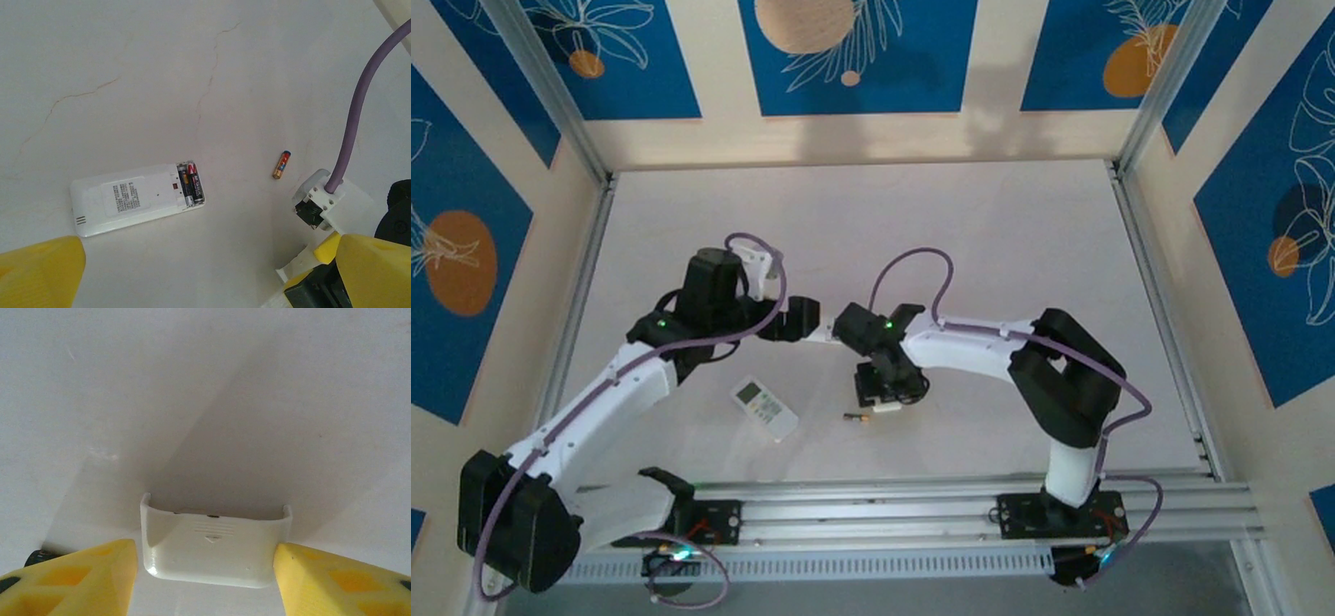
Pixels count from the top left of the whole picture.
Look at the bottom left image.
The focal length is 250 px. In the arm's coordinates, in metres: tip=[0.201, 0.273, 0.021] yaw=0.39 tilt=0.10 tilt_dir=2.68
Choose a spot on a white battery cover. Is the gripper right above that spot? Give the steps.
White battery cover: at (215, 558)
Spot straight below the gripper: (207, 552)
Error right in the picture ≈ 0.003 m
Error up in the picture ≈ -0.001 m
Picture right, in the arm's axes = (cos(yaw), sin(yaw)) = (cos(0.39), sin(0.39)) = (0.925, 0.380)
Picture up, in the arm's axes = (-sin(yaw), cos(yaw)) = (-0.380, 0.925)
Move = error right · picture right + error up · picture up = 0.003 · (0.925, 0.380) + (-0.001) · (-0.380, 0.925) = (0.003, 0.000) m
New position = tip + move = (0.201, 0.273) + (0.003, 0.000) = (0.204, 0.273) m
Distance to move = √(0.003² + 0.000²) = 0.003 m
Lined up (within 0.02 m)? 0.003 < 0.02, so yes
